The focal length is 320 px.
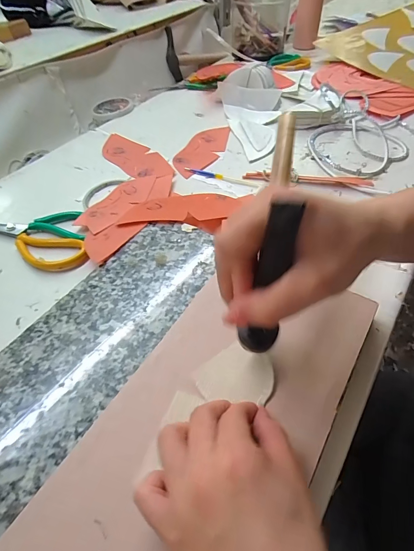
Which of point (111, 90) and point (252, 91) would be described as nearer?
point (252, 91)

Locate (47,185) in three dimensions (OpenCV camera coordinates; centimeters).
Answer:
(-26.1, -14.7, 52.4)

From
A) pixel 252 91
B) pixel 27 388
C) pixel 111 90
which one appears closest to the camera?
pixel 27 388

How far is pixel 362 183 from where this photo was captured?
1.566 ft

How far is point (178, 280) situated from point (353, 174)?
335mm

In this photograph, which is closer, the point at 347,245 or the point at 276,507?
the point at 276,507

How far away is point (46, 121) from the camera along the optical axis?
0.659 metres

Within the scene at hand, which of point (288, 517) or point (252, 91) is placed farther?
point (252, 91)

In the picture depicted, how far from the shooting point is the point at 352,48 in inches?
31.10

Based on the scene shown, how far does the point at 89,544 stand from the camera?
0.676 feet

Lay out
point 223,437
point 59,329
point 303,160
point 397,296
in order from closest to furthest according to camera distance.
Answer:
point 223,437 < point 59,329 < point 397,296 < point 303,160

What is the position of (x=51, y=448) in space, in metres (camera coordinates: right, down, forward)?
(-0.118, 0.132, 0.244)

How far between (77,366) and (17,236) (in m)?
0.236

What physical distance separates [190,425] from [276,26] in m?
1.077

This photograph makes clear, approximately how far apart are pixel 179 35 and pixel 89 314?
0.877m

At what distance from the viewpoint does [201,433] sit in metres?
0.194

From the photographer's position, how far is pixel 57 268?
391mm

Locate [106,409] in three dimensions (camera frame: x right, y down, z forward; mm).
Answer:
(-82, 110, 261)

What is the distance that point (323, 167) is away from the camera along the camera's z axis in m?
0.516

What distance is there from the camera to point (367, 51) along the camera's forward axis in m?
0.786

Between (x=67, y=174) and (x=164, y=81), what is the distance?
0.400 metres

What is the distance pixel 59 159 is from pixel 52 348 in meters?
0.386

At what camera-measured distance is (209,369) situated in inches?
10.92
